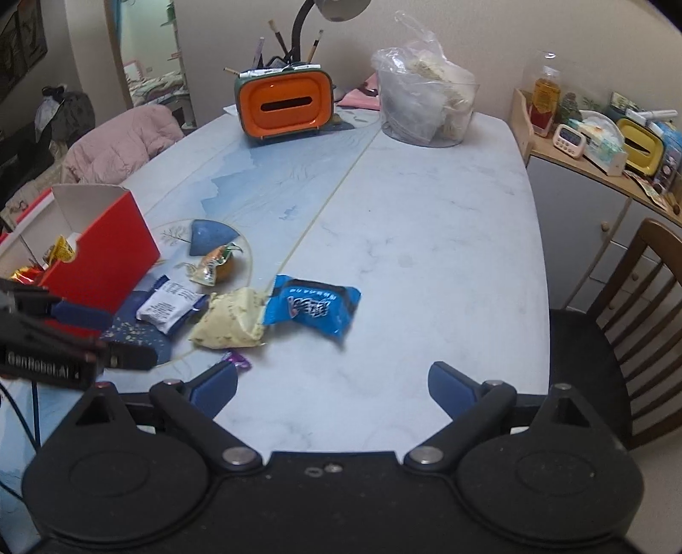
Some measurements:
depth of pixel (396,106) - 54 centimeters
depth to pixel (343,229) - 40 centimeters
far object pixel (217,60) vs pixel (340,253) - pixel (217,60)
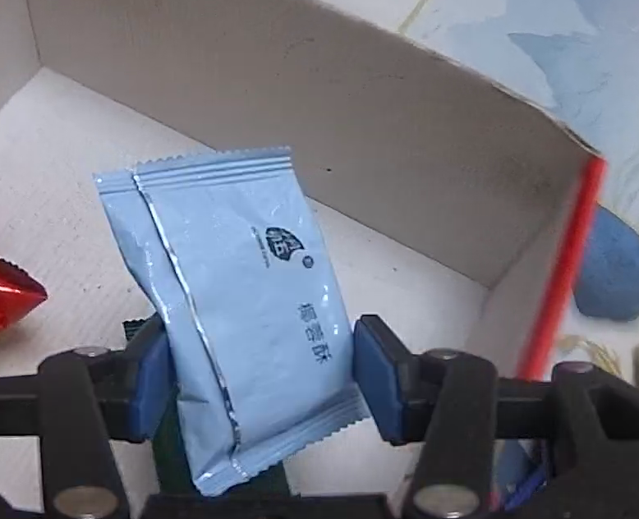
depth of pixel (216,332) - 13 centimeters
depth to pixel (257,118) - 27 centimeters
